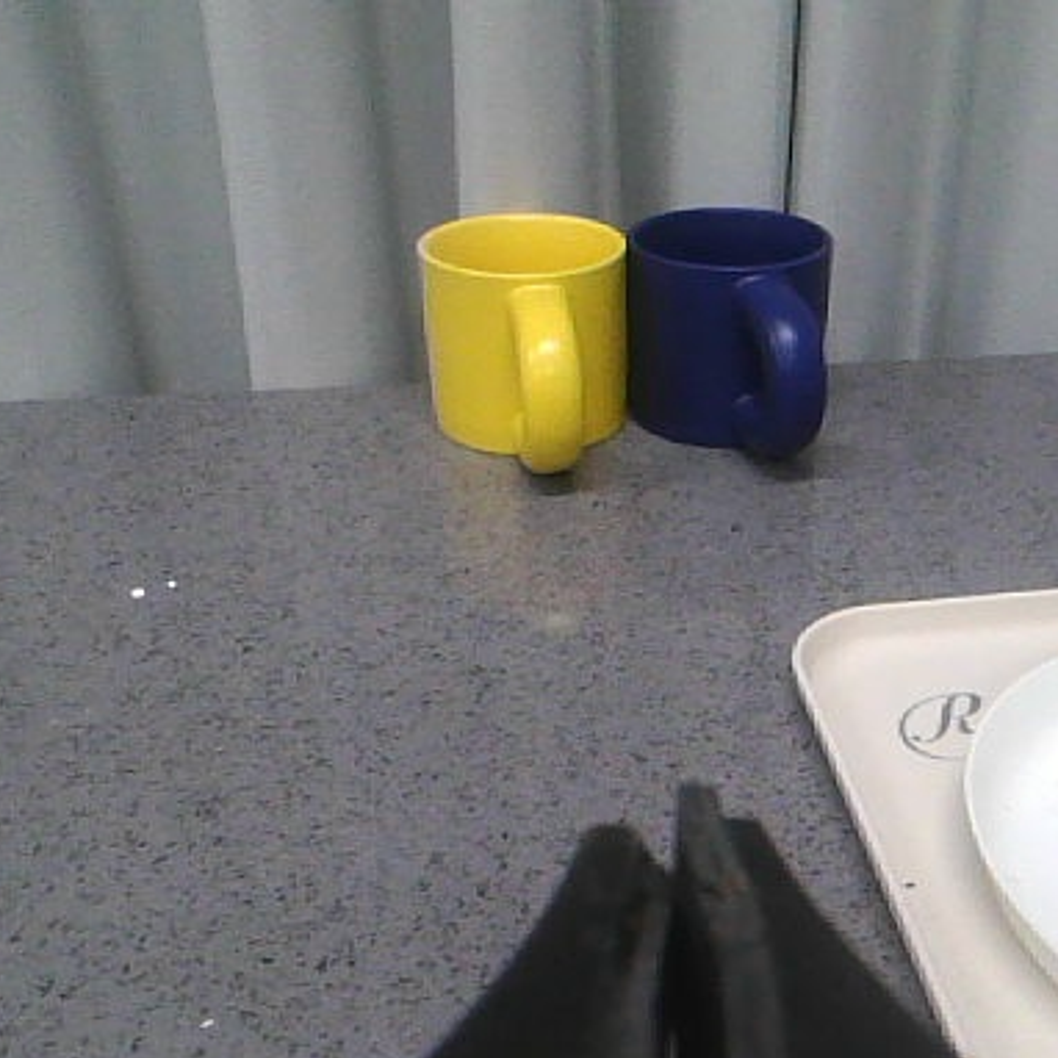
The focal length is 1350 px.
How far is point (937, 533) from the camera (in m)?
0.53
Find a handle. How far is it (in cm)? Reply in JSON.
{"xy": [779, 416], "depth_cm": 54.7}
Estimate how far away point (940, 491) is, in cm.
55.6
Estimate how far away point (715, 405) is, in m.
0.58
